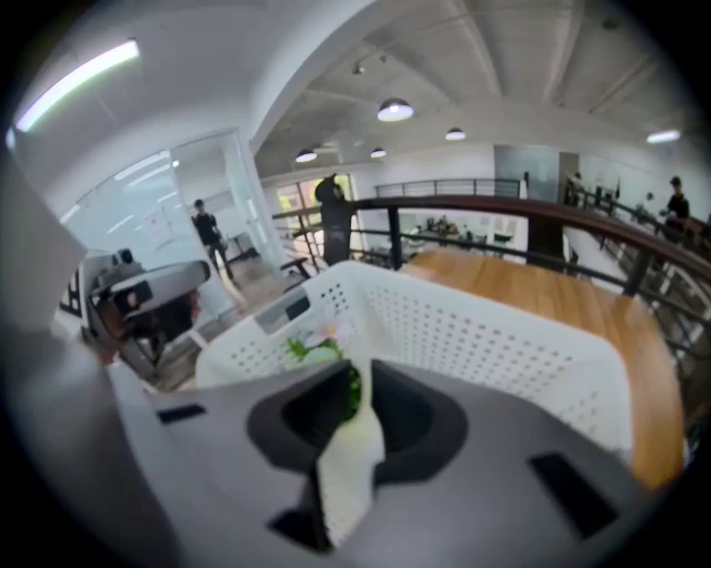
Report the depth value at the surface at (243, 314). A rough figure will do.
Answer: Approx. 2.0 meters.
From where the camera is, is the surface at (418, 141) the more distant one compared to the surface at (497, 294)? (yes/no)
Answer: Yes.
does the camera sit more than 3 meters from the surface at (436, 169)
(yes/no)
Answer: Yes.
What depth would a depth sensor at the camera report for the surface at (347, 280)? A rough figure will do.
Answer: Approx. 0.3 meters.
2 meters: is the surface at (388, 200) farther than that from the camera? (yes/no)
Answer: No.
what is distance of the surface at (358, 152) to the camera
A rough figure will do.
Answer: Approx. 5.0 meters.
